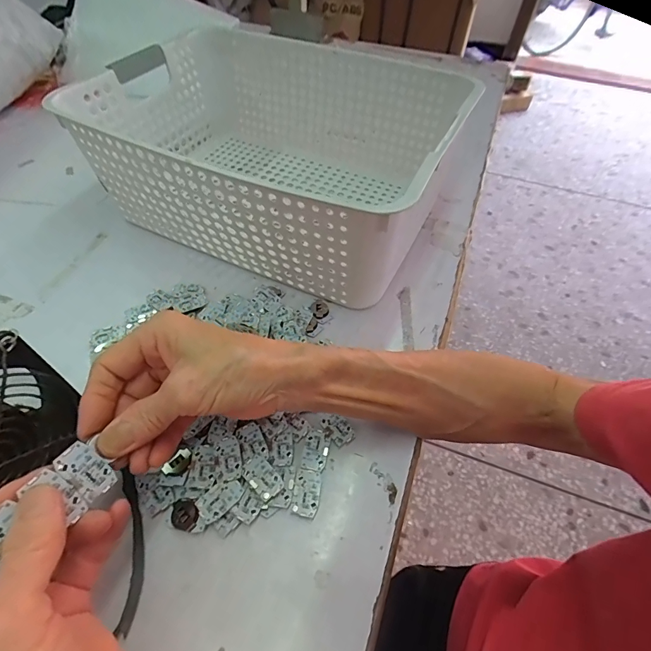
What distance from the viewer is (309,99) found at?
1.590 feet

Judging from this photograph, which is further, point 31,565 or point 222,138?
point 222,138

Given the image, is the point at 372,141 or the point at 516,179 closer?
the point at 372,141

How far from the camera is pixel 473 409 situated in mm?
270

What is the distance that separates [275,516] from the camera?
254 mm

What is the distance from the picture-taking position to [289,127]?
52.3cm

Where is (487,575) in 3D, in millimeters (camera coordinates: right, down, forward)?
(160, 246, 381)

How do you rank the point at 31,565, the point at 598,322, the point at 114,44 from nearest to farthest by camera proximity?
1. the point at 31,565
2. the point at 114,44
3. the point at 598,322

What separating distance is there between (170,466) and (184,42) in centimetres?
47.2

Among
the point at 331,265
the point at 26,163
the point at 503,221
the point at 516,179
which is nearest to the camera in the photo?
the point at 331,265

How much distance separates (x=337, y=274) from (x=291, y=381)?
0.426ft

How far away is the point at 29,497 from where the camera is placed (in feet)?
0.58

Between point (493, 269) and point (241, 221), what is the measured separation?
4.766 ft

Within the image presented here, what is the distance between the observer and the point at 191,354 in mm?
215

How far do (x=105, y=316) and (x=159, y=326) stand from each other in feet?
0.56

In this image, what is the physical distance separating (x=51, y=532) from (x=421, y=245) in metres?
0.38

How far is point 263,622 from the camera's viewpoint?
22.2 cm

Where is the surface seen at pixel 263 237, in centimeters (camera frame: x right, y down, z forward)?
(-5.3, -7.4, 32.7)

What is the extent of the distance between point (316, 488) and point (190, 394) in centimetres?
11.5

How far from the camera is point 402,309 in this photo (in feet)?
1.21

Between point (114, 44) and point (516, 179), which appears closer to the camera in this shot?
point (114, 44)

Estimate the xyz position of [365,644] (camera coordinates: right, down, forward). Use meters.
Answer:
(0.023, 0.179, 0.217)

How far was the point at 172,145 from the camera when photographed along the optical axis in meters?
0.49
